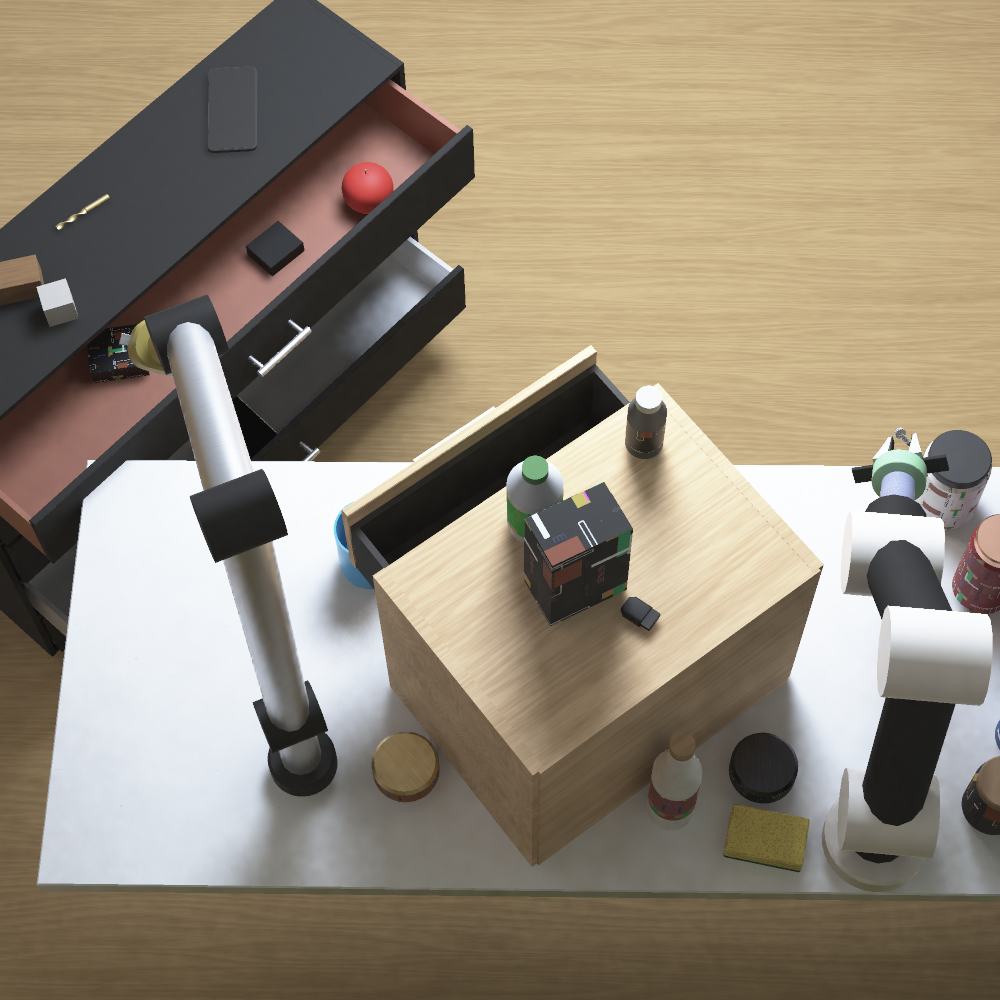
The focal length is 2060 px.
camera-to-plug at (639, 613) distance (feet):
7.7
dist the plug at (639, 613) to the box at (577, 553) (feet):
0.5
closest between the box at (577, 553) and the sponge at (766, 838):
box
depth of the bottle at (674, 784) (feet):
8.0
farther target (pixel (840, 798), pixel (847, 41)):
pixel (847, 41)
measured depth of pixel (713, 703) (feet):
8.3
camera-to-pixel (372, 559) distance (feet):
8.1
